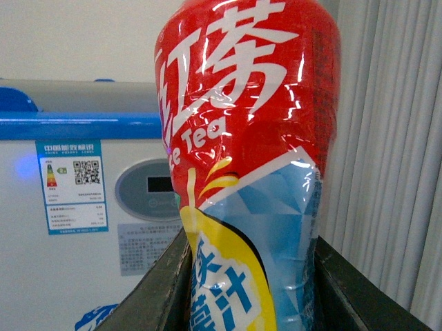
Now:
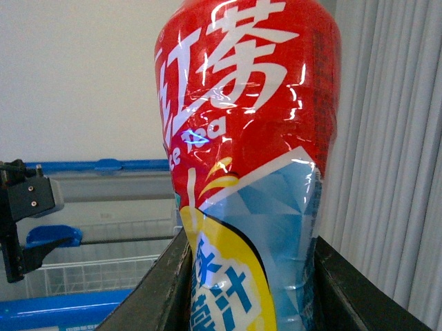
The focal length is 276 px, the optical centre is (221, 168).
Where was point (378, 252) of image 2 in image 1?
[379, 255]
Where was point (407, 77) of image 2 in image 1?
[409, 78]
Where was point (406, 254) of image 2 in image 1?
[408, 257]
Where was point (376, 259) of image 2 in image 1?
[378, 262]
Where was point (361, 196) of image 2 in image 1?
[362, 198]
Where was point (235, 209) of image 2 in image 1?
moved
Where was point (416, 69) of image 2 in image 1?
[419, 70]
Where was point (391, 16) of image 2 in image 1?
[393, 16]
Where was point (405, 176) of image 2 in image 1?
[407, 178]
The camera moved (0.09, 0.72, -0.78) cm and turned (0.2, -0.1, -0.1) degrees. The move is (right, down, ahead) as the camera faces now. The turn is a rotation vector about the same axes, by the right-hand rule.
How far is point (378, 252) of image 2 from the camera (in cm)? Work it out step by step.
In image 1: (379, 255)
Lens distortion: small
Without the rotation = (379, 255) rotated by (-0.2, 0.1, 0.1) degrees = (380, 256)
Parallax in y = 256 - 252 = 4 px, too small to triangulate
Depth: about 60.0 cm
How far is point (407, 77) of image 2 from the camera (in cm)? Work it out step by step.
In image 1: (409, 78)
Lens distortion: small
Without the rotation = (409, 78) rotated by (-0.2, 0.1, 0.1) degrees = (410, 79)
Parallax in x = 410 - 407 = 3 px, too small to triangulate
Depth: about 51.2 cm
